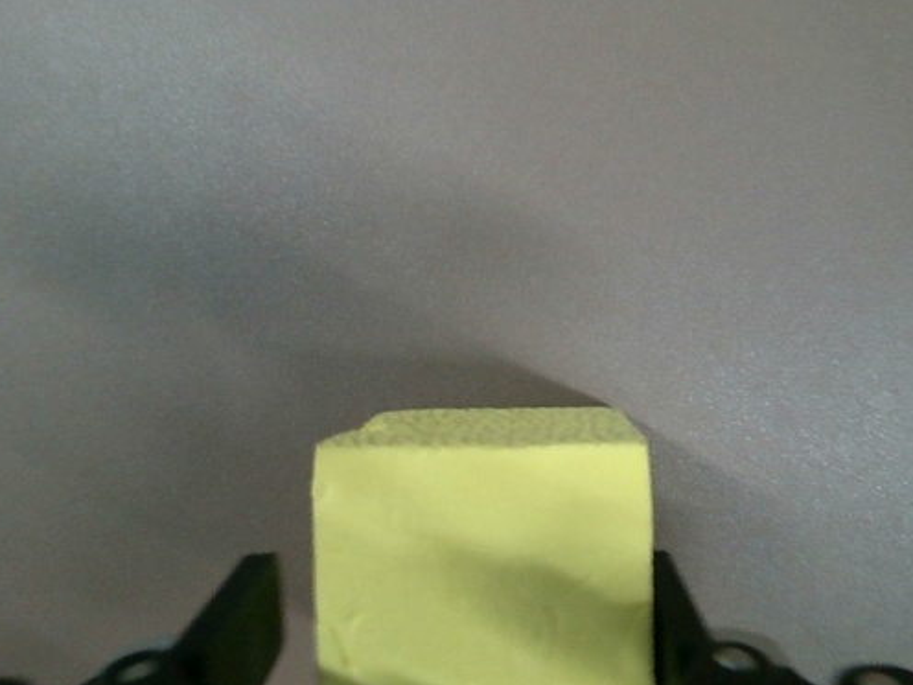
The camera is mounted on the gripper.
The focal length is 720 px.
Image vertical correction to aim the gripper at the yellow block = up
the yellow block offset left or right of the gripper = right by 0.7cm
